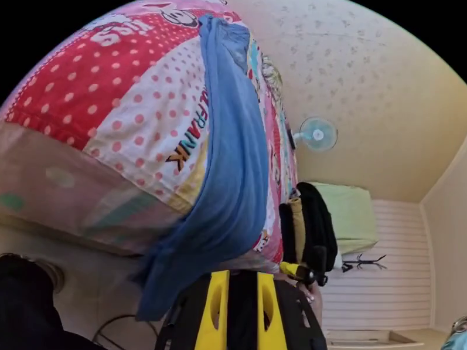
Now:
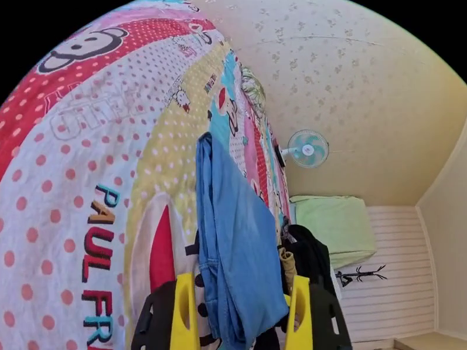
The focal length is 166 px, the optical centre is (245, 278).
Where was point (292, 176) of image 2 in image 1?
[302, 160]
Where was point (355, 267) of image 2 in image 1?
[356, 254]
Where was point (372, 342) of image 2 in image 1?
[368, 332]
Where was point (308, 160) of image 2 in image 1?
[318, 144]
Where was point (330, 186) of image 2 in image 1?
[337, 175]
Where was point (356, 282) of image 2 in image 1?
[356, 270]
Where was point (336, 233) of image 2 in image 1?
[339, 220]
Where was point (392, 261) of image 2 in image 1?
[392, 253]
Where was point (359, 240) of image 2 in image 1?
[362, 228]
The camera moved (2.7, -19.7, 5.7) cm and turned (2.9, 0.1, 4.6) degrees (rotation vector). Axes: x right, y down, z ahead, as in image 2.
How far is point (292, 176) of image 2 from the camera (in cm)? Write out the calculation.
Match in image 1: (302, 160)
Lens distortion: too large to triangulate
Estimated depth: about 167.2 cm
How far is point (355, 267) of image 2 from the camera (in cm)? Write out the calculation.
Match in image 1: (356, 254)
Lens distortion: too large to triangulate
Estimated depth: about 199.8 cm
